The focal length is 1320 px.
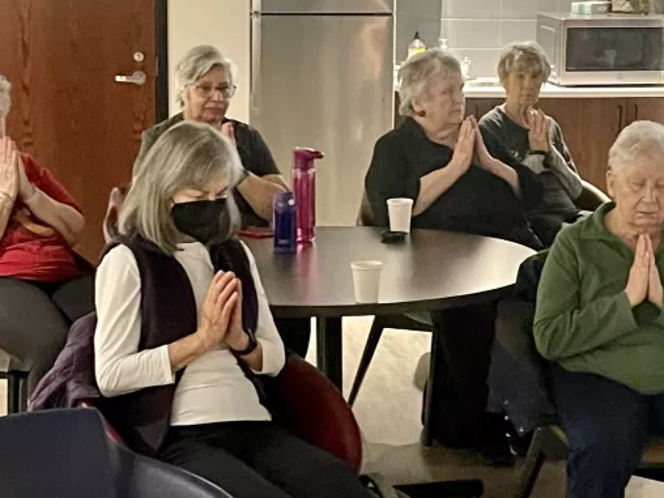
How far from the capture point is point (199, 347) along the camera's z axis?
2514 mm

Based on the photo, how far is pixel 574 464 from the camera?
9.04ft

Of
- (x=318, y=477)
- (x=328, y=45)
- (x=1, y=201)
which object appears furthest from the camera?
(x=328, y=45)

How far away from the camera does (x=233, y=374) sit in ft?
8.55

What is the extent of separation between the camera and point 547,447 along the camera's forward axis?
9.52 ft

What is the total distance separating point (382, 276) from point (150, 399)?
0.76 metres

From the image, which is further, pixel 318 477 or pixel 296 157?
pixel 296 157

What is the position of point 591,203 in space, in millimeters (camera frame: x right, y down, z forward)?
(856, -151, 4342)

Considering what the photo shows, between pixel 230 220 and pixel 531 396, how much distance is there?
760 millimetres

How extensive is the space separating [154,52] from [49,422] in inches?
159

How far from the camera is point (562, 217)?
4191 millimetres

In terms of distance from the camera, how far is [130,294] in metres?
2.54

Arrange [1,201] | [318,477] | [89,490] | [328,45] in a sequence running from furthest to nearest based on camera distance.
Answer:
[328,45] → [1,201] → [318,477] → [89,490]

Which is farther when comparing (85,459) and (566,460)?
(566,460)

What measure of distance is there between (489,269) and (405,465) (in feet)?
2.83

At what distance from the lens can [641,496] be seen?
3595mm

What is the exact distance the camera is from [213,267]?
2.68 metres

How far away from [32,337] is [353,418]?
1046mm

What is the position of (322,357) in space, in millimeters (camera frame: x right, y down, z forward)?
(-26, 291, 3542)

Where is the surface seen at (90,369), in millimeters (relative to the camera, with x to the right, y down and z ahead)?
(-470, 235, 2579)

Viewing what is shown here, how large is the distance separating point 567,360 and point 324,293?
55cm

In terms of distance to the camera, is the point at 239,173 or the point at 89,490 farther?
the point at 239,173

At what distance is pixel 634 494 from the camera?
3.61 meters
